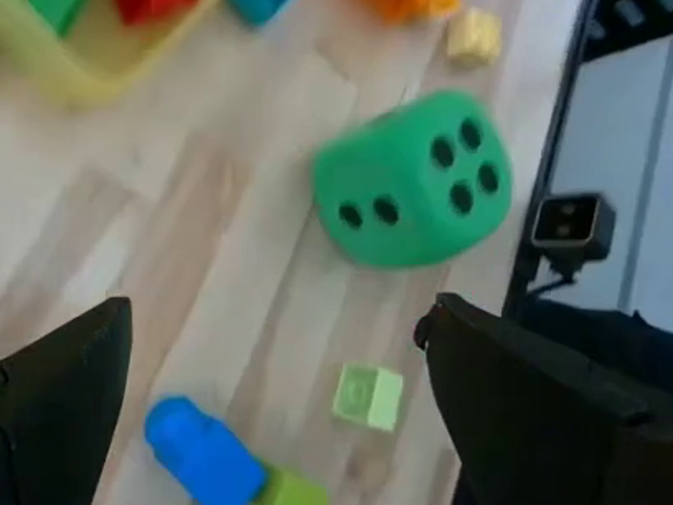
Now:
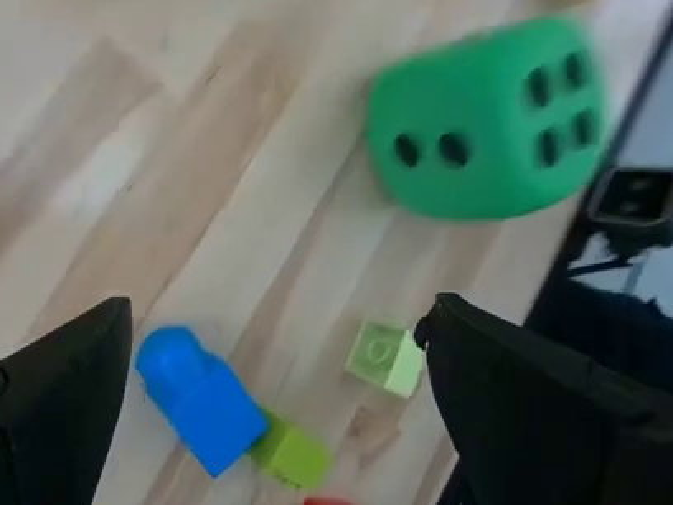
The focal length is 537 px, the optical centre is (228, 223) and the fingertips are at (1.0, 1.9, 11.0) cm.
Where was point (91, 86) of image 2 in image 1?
[80, 202]
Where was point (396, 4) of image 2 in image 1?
[325, 94]
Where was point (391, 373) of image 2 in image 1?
[370, 412]
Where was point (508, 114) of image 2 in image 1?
[423, 176]
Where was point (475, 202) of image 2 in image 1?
[412, 251]
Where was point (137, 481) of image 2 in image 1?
out of view
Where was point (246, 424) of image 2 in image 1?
[247, 477]
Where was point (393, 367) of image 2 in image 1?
[371, 406]
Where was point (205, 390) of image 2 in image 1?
[207, 450]
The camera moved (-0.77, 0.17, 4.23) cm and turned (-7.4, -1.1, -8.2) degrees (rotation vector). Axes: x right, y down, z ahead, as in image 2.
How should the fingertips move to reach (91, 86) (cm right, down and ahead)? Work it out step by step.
Same point in image 1: (80, 202)
Lens distortion: small
Without the rotation = (80, 202) rotated by (7.4, 1.1, 8.2) degrees = (98, 112)
Disparity in y = 112 − 86 = 26 px
Pixels from centre = 112 − 223 = -111 px
Depth = (focal length × move down − pixels from centre × move ahead) / disparity = (537 × 0.17 − (-111) × 4.23) / 26 = (91.29 − (-469.53)) / 26 = 560.82 / 26 = 21.6 cm
Right of the camera = (x − centre x) × depth / focal length = (91 − 228) × 21.6 / 537 = -5.5 cm
Down from the camera = (y − centre y) × depth / focal length = (86 − 223) × 21.6 / 537 = -5.5 cm
From the fingertips = (right, down, depth) − fingertips = (-5.5, -5.5, 21.6) − (1.0, 1.9, 11.0) = (-6.5, -7.4, 10.6) cm
Between the fingers? no
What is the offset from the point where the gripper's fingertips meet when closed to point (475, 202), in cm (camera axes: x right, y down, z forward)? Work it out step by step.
Same point in image 1: (412, 251)
Lens distortion: small
Without the rotation = (412, 251) rotated by (7.4, 1.1, 8.2) degrees = (422, 209)
Disparity in x = 422 − 475 = -53 px
Pixels from centre = 422 − 228 = 194 px
Depth = (focal length × move right − pixels from centre × move ahead) / disparity = (537 × (-0.77) − 194 × 4.23) / (-53) = (-413.49 − 820.62) / (-53) = -1234.11 / (-53) = 23.3 cm
Right of the camera = (x − centre x) × depth / focal length = (475 − 228) × 23.3 / 537 = 10.7 cm
Down from the camera = (y − centre y) × depth / focal length = (202 − 223) × 23.3 / 537 = -0.9 cm
From the fingertips = (right, down, depth) − fingertips = (10.7, -0.9, 23.3) − (1.0, 1.9, 11.0) = (9.7, -2.8, 12.3) cm
Between the fingers? no
